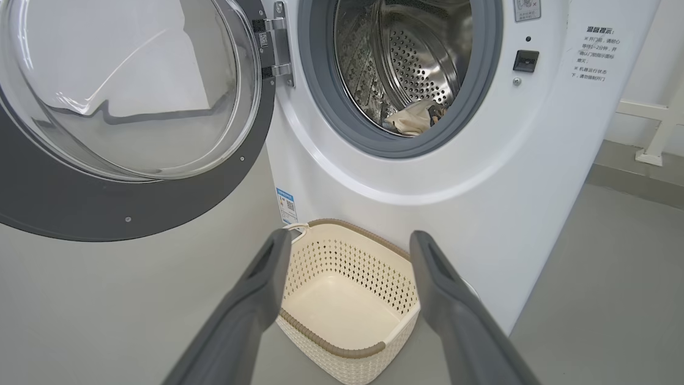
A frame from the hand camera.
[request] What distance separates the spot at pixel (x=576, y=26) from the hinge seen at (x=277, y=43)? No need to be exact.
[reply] 41 centimetres
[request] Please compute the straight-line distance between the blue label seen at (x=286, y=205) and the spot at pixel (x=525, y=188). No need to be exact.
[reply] 52 centimetres
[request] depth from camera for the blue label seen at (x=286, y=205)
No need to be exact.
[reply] 74 centimetres
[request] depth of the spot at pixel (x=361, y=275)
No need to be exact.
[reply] 61 centimetres
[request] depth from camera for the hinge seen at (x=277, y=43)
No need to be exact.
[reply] 50 centimetres
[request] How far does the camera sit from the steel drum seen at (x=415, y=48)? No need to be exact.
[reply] 69 centimetres
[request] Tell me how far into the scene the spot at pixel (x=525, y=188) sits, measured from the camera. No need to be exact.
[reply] 35 centimetres
